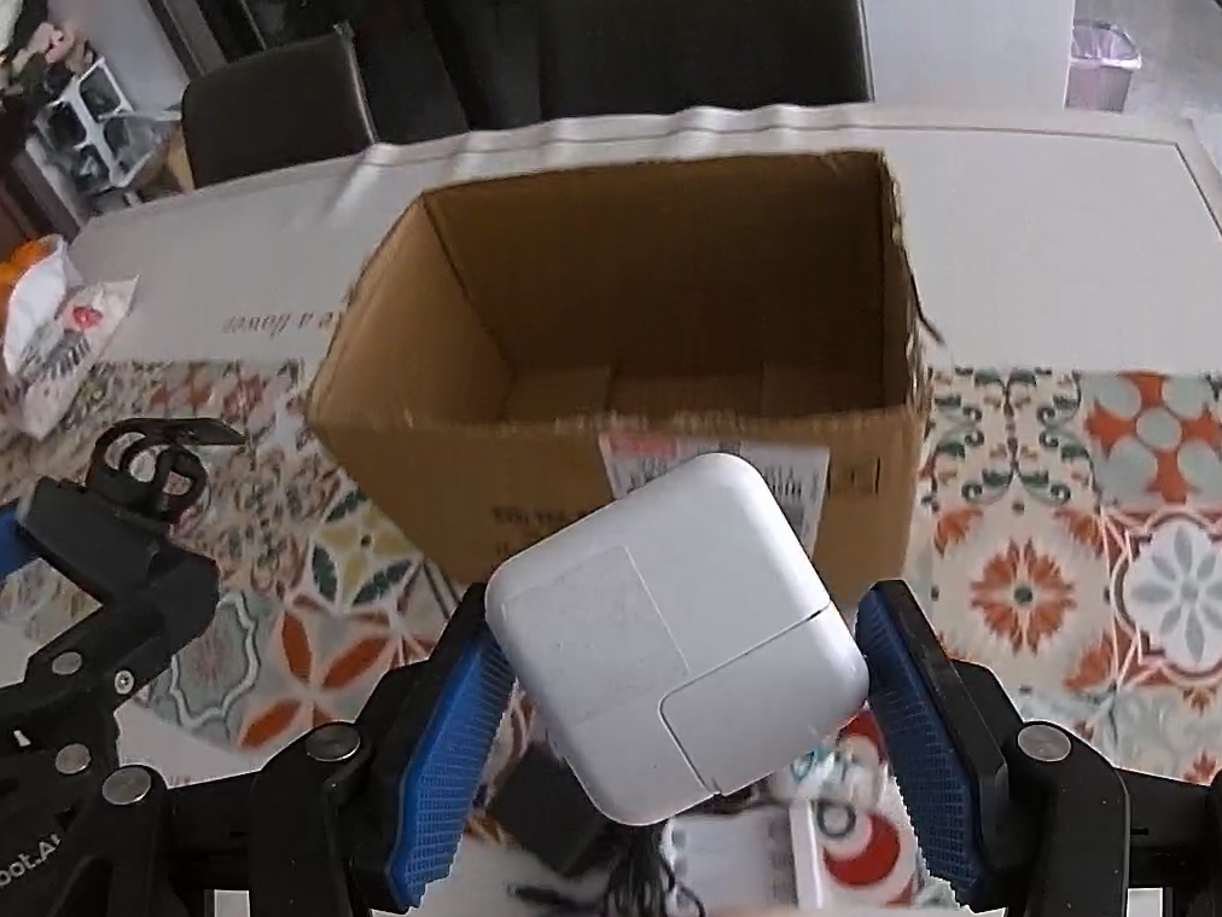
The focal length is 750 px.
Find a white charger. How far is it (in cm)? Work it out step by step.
Location: (678, 643)
Endpoints: (545, 719), (814, 570)
Apparent size = sqrt((814 - 545)^2 + (719 - 570)^2) = 308 px
True size ≈ 4.0 cm
Distance from the camera = focal length * true size / apparent size = 750 * 4.0 / 308 = 9.7 cm
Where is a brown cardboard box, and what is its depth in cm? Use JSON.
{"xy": [530, 343], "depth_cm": 41.5}
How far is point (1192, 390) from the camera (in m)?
0.364
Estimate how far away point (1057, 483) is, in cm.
35.2
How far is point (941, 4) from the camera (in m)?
1.217
